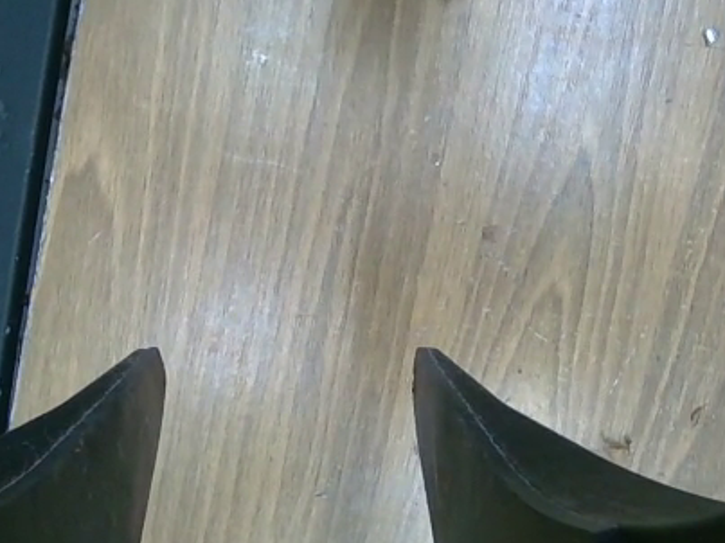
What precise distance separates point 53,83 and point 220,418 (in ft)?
0.455

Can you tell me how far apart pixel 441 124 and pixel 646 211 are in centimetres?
7.3

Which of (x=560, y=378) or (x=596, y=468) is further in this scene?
(x=560, y=378)

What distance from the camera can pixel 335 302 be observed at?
24.9cm

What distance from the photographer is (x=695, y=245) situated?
0.236m

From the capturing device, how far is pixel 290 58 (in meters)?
0.244

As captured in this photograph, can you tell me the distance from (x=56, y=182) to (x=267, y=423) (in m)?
0.118

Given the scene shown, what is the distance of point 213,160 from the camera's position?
0.817 ft

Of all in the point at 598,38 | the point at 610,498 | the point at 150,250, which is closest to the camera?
the point at 610,498

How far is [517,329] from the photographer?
9.58 inches

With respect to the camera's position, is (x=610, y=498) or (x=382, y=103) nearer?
(x=610, y=498)

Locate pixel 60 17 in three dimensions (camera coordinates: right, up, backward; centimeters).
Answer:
(-11.1, 9.4, -25.2)

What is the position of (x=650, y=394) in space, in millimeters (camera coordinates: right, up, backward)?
(96, -41, -241)

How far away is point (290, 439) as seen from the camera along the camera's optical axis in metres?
0.254

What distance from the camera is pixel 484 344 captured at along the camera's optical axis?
24.5 centimetres

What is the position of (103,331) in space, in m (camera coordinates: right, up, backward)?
(-0.097, -0.023, -0.258)

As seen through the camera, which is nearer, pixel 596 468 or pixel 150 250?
pixel 596 468

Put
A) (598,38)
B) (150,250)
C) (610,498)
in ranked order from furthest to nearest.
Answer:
(150,250) > (598,38) > (610,498)

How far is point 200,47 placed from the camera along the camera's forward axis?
246 millimetres

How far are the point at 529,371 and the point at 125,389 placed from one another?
16.0 cm

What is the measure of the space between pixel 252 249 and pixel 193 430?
71 mm

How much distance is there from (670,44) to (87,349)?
0.748ft

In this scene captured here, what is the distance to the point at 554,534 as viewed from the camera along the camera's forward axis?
63 millimetres
